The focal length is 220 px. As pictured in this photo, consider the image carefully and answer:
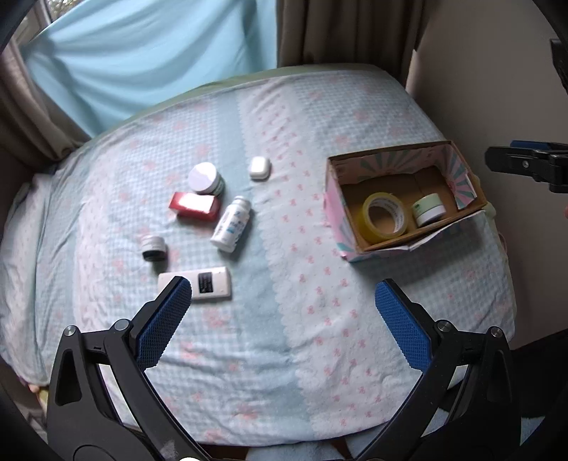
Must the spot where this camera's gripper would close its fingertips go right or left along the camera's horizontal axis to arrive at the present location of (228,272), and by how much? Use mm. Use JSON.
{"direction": "left", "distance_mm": 105}

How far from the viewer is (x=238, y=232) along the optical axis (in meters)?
0.405

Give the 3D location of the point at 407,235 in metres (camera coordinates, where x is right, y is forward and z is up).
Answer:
(0.191, 0.303, -0.030)

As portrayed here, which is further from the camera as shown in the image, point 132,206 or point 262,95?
point 262,95

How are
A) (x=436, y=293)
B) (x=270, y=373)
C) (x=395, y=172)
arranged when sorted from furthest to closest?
(x=395, y=172) > (x=436, y=293) > (x=270, y=373)

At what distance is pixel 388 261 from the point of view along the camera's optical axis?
1.263 feet

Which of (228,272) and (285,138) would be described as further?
(285,138)

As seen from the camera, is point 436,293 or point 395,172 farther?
point 395,172

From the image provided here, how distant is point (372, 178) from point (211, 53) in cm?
86.4

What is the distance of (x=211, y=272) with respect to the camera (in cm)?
38.6

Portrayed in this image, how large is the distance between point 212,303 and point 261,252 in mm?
138

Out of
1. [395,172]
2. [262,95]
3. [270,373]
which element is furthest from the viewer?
[262,95]

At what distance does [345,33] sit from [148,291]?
1.044 meters

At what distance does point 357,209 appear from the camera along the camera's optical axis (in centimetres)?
42.7

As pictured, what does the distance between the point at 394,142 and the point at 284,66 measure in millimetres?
554

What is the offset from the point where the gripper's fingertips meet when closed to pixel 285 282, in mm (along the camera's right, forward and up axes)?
(2, 259, -85)

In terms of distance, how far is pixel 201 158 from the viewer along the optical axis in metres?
0.519

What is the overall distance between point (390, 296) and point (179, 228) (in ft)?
1.488

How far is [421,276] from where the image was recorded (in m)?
0.361

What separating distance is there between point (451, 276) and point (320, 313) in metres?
0.287

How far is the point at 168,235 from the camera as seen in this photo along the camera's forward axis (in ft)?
1.443

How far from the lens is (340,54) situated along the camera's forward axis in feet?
2.275

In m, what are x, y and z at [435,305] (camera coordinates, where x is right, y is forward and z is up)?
(0.294, 0.327, -0.173)

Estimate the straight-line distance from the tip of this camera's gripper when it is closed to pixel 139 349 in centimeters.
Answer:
9.2

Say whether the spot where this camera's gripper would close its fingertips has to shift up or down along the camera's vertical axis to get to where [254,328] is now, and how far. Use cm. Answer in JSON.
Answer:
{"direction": "down", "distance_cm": 16.5}

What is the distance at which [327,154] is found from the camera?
1.627 feet

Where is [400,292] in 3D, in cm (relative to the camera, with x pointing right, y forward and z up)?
(5.6, 9.1, -3.7)
